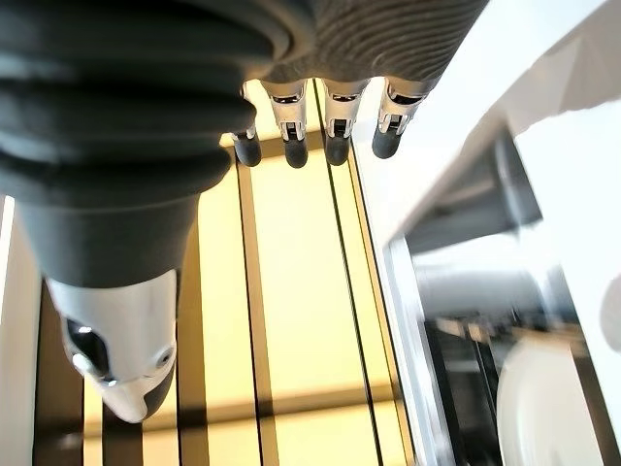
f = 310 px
Camera distance of the spot at pixel (203,138)? Tell me briefly.

6.0 cm.

Quick one: depth of the spot at pixel (591,222)? Tell me briefly.

14.5 cm, roughly.

Checking: how far is the spot at pixel (431,16) from the spot at pixel (614,114)? Tell me briefly.

It's about 10.8 cm.

Distance of the spot at pixel (431,16) from the lens? Tell me briefly.

Depth: 6.9 cm.

I need the depth offset of the spot at pixel (467,138) relative to the spot at pixel (199,146), please. Tell me briefly.

The gap is 15.0 cm.

Need depth of the spot at pixel (614,114) from the camera. Tell me briefly.

The spot at pixel (614,114) sits about 11.9 cm away.

